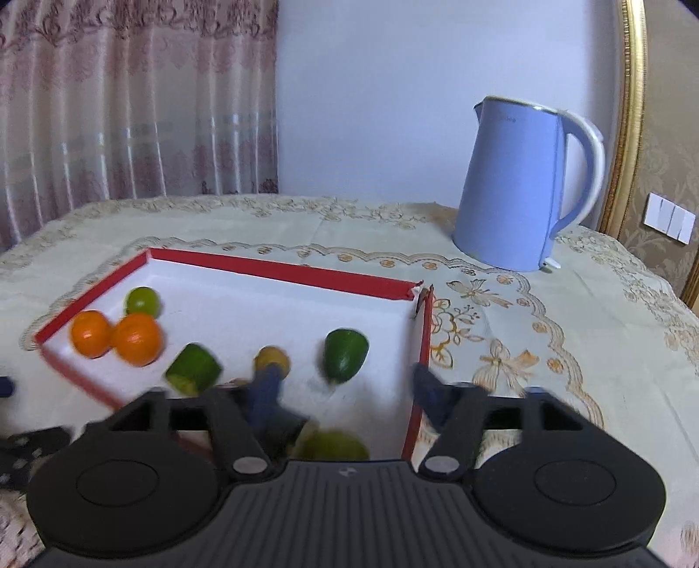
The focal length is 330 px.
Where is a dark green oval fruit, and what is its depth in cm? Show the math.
Location: (345, 350)
Endpoints: (341, 383), (349, 329)
Size in pixels = sqrt((349 - 341)^2 + (383 - 329)^2) = 55 px
Actual size: about 3.9 cm
Distance from the camera = focal length * actual size / size in pixels = 330 * 3.9 / 55 = 23.4 cm
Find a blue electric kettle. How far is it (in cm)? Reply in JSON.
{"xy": [508, 219], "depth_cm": 37.9}
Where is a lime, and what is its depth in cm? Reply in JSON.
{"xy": [142, 300], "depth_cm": 25.2}
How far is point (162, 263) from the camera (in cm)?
33.4
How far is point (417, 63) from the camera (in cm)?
84.1
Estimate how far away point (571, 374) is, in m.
0.23
